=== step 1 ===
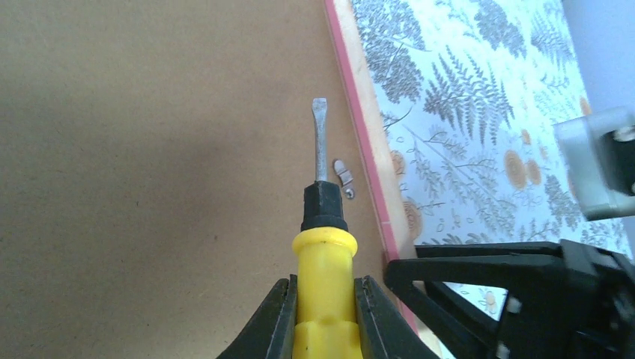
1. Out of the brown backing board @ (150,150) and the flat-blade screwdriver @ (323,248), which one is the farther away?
the brown backing board
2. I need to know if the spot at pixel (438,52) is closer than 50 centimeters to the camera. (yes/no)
yes
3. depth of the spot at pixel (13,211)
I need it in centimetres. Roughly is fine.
11 centimeters
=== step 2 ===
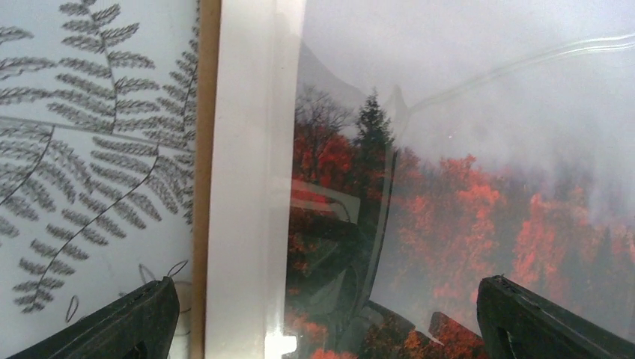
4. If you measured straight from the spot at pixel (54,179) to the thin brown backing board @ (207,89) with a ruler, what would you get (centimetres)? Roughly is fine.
5 centimeters
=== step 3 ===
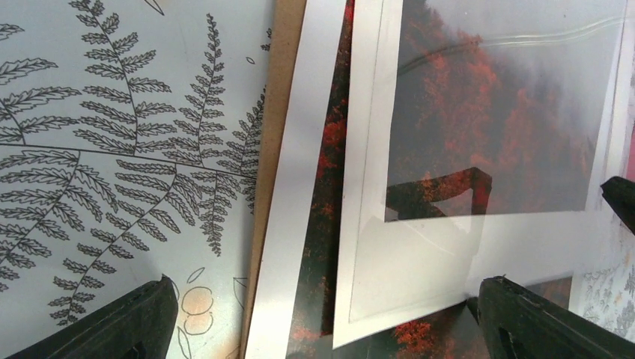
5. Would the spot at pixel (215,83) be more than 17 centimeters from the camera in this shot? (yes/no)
no
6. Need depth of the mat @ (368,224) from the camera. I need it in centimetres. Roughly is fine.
14 centimeters
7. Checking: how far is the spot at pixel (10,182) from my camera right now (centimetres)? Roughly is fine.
8 centimeters
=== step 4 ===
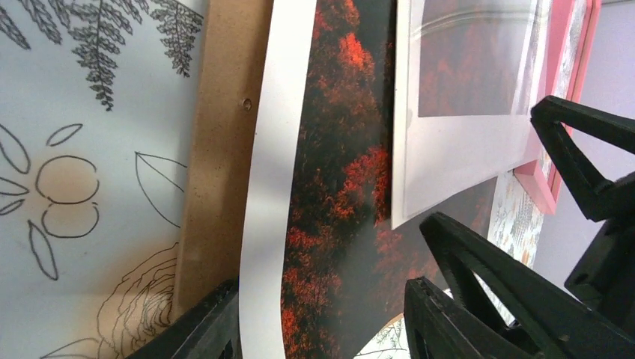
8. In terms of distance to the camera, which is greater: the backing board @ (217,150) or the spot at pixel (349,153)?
the spot at pixel (349,153)
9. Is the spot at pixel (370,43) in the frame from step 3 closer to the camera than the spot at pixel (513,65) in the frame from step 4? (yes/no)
yes
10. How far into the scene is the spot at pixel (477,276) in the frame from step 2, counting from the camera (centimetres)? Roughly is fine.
17 centimeters
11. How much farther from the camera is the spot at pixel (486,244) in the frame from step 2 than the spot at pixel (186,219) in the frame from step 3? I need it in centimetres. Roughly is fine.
6 centimeters
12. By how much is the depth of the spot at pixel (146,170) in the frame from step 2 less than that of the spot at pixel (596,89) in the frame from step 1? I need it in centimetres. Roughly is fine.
44 centimeters
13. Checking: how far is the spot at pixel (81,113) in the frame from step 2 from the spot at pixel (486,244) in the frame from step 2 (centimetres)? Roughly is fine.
18 centimeters
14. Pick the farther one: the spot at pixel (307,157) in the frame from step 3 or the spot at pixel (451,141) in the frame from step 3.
the spot at pixel (451,141) in the frame from step 3
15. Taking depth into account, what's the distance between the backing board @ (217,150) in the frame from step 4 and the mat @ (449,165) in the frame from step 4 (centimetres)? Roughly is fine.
15 centimeters
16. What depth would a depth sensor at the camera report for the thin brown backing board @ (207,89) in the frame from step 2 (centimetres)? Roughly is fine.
10 centimeters
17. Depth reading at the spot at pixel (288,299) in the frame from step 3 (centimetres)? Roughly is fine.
13 centimeters
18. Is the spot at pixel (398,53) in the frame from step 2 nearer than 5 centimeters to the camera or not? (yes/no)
no
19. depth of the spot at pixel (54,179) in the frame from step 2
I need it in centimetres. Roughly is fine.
8 centimeters
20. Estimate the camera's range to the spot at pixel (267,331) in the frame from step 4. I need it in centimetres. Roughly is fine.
11 centimeters
